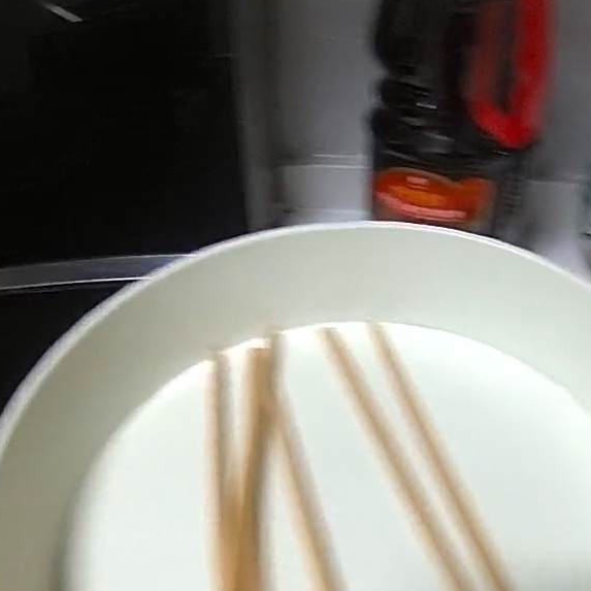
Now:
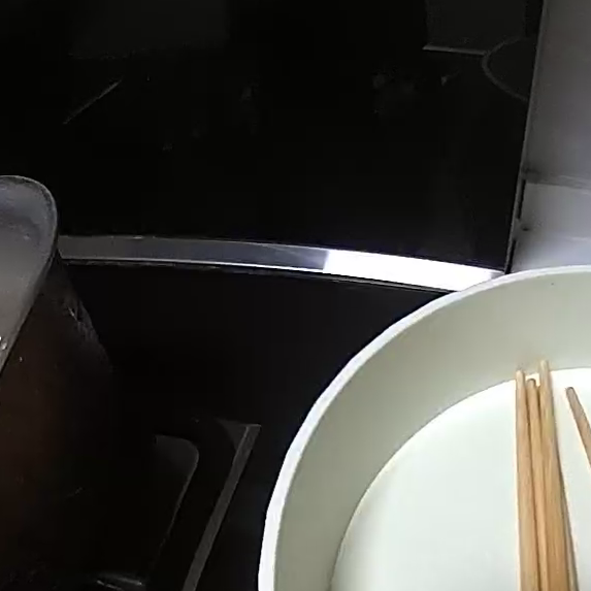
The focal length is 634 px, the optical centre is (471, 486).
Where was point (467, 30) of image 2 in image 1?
[178, 41]
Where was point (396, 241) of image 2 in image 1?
[160, 242]
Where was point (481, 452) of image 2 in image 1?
[197, 416]
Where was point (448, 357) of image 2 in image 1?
[158, 335]
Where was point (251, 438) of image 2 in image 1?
hidden
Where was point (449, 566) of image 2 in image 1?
[160, 519]
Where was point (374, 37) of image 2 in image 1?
[106, 64]
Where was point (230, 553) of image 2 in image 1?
hidden
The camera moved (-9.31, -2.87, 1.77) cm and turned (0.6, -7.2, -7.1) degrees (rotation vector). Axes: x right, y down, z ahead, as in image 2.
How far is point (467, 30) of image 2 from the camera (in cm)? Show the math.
Match in image 1: (178, 41)
Lens distortion: too large to triangulate
Depth ≈ 25.4 cm
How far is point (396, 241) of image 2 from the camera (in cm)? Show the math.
Match in image 1: (160, 242)
Lens distortion: too large to triangulate
Depth ≈ 37.0 cm
